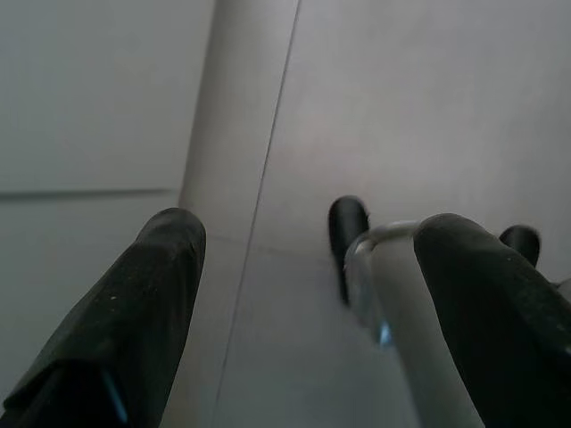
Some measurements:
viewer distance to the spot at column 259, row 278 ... 66.4 cm
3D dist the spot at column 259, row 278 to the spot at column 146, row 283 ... 61.0 cm
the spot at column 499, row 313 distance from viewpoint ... 6.8 cm
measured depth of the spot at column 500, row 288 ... 6.7 cm
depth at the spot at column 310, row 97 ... 61.9 cm
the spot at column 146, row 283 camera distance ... 6.5 cm
